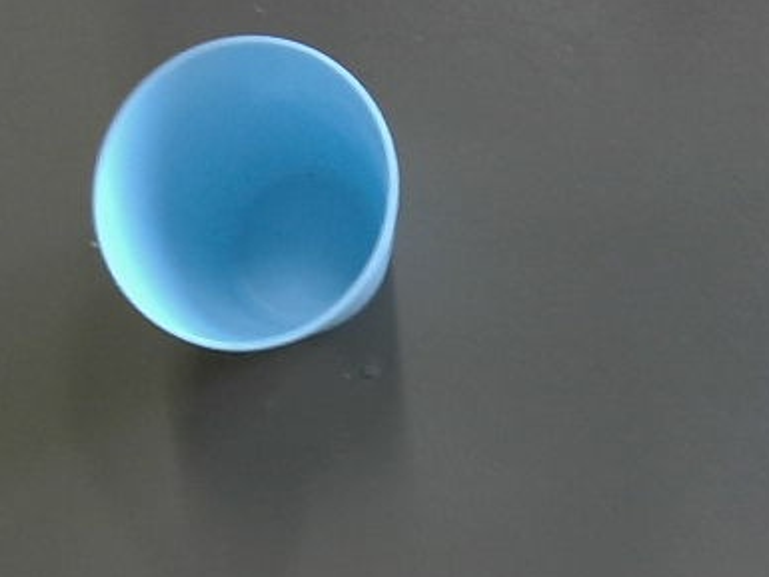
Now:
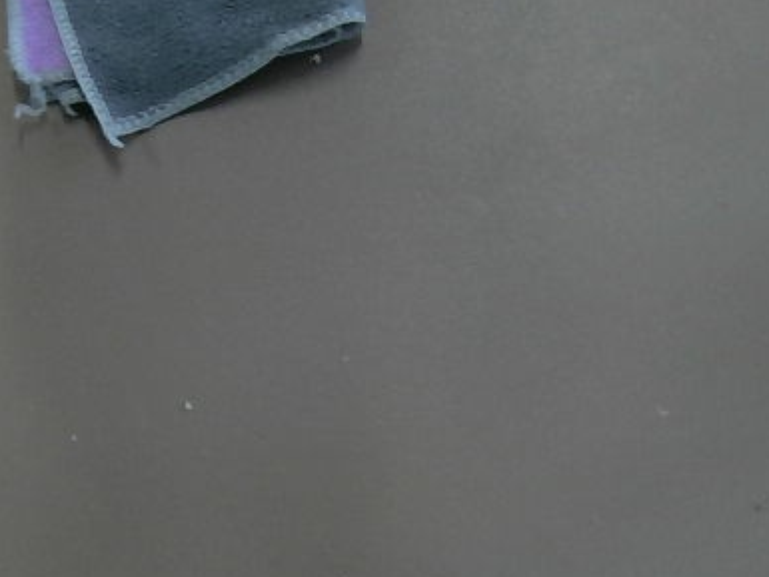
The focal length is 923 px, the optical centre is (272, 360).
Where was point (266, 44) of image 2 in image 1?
out of view
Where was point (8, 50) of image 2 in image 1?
out of view
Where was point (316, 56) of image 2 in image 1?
out of view
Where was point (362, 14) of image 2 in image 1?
out of view
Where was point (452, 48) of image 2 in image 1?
out of view
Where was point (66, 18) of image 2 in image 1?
out of view
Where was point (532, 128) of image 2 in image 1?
out of view
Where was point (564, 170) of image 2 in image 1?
out of view
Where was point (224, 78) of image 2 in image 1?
out of view
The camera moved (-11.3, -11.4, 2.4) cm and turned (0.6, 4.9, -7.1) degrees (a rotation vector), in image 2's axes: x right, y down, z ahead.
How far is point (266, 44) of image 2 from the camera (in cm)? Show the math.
In image 1: out of view, so can't triangulate
Estimated depth: about 33.1 cm
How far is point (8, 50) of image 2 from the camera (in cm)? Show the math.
In image 1: out of view, so can't triangulate
Estimated depth: about 35.5 cm
